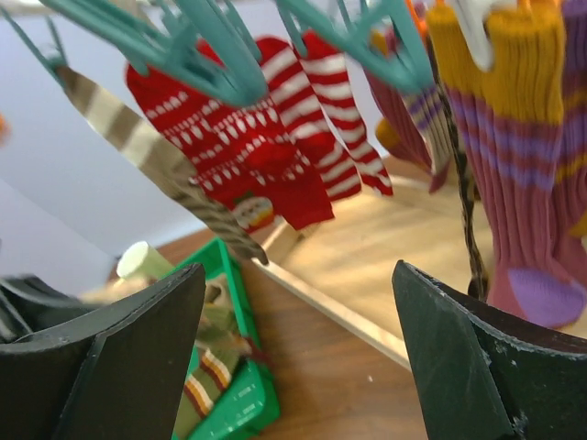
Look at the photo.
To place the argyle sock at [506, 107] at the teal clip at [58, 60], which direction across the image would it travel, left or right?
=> left
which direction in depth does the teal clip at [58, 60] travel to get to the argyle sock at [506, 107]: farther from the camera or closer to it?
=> closer
